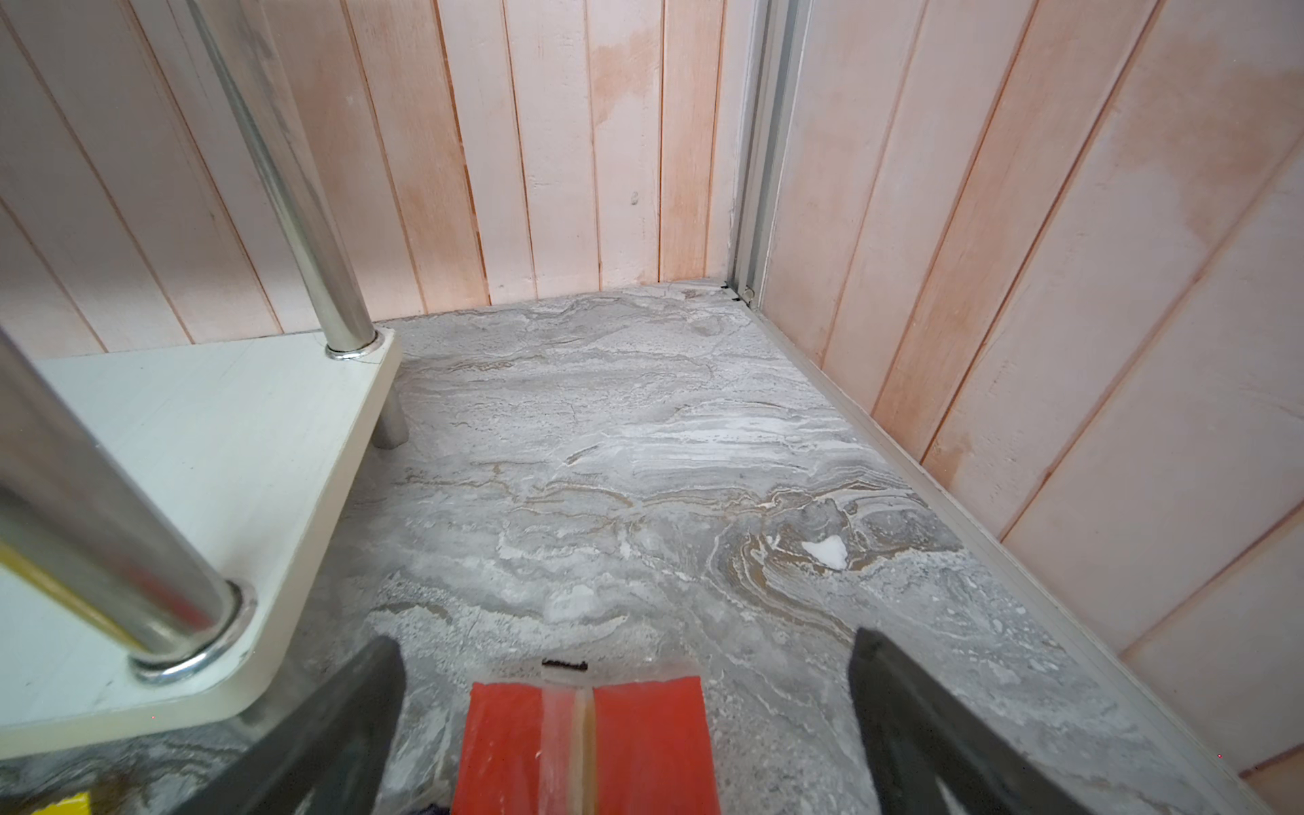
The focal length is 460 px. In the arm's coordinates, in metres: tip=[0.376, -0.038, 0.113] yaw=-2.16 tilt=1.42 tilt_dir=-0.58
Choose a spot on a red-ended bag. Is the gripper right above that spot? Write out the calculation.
Red-ended bag: pixel (587, 748)
Where the gripper would land: (639, 807)
Offset right in the image ≈ -0.018 m
Offset up in the image ≈ 0.014 m
Image right, in the arm's axes = (cos(yaw), sin(yaw)) = (cos(-2.16), sin(-2.16)) = (-0.556, -0.831)
Image up, in the arm's axes = (-sin(yaw), cos(yaw)) = (0.831, -0.556)
Move = offset right × image right + offset up × image up = -0.018 × (-0.556, -0.831) + 0.014 × (0.831, -0.556) = (0.022, 0.007) m
Target = tip + move = (0.376, -0.038) + (0.022, 0.007) = (0.398, -0.031) m
Length of the move = √(0.022² + 0.007²) = 0.023 m
Lined up (within 0.02 m)? 0.023 ≥ 0.02, so no
